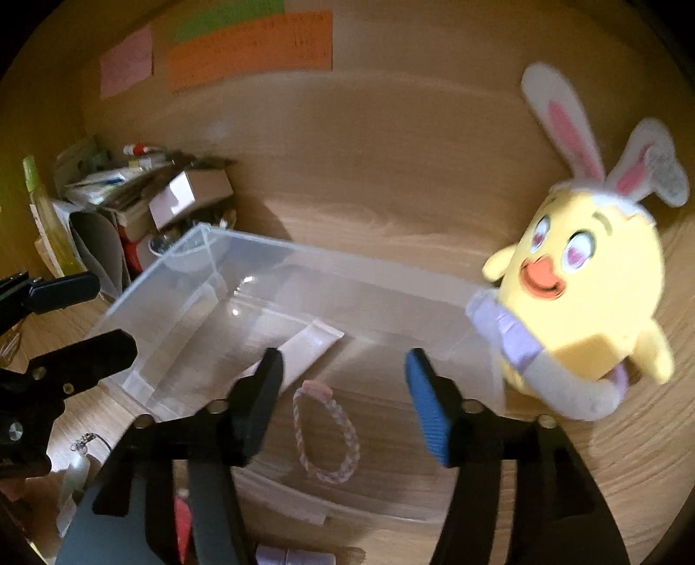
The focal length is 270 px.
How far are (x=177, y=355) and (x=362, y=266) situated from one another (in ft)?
0.600

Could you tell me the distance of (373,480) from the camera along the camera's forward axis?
0.470 ft

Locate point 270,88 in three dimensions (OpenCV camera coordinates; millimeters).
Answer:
(-70, -196, 202)

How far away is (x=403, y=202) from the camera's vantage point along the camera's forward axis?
253 mm

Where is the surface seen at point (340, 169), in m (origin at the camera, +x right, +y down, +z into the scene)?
(-0.002, -0.118, 0.247)

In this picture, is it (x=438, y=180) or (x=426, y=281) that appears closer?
(x=426, y=281)

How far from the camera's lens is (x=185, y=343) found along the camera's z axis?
0.217 meters

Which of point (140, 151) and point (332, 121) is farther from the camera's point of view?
point (140, 151)

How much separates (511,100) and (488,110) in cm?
2.7

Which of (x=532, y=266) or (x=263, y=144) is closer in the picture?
(x=532, y=266)

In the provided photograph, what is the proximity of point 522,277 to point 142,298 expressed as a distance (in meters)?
0.292

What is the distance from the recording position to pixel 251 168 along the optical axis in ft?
0.874

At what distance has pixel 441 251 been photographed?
0.910 feet

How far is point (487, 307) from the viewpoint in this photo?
17.1 centimetres

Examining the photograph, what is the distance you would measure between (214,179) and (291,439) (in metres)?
0.263

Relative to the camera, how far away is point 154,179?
0.209 metres

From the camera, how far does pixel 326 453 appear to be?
0.156 meters

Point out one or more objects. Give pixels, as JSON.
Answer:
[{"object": "pastel braided bracelet", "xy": [325, 433]}]
